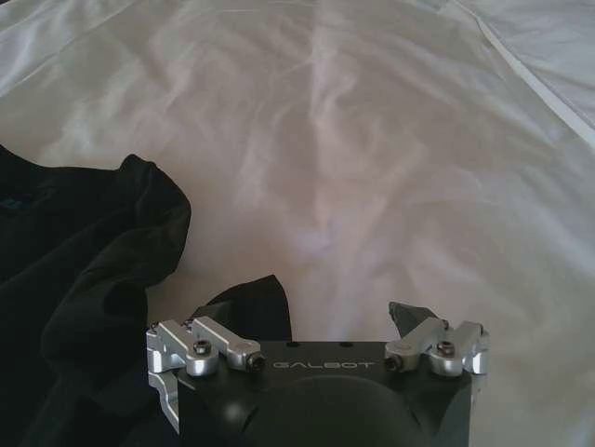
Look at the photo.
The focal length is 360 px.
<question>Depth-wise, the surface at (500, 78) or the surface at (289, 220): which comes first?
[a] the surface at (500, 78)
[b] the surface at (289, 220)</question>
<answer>b</answer>
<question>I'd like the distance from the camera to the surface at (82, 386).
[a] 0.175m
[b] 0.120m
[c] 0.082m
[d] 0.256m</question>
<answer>a</answer>
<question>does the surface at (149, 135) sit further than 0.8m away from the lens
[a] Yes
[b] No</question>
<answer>b</answer>
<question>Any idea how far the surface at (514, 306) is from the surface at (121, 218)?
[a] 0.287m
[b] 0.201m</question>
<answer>a</answer>
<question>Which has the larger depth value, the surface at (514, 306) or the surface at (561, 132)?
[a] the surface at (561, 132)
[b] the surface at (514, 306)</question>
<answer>a</answer>
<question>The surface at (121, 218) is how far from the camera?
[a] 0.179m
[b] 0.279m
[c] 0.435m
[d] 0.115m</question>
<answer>b</answer>
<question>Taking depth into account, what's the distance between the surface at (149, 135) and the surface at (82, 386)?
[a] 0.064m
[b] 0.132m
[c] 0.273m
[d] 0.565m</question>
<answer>c</answer>
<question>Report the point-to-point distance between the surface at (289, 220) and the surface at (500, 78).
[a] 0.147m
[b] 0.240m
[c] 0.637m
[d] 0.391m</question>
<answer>d</answer>
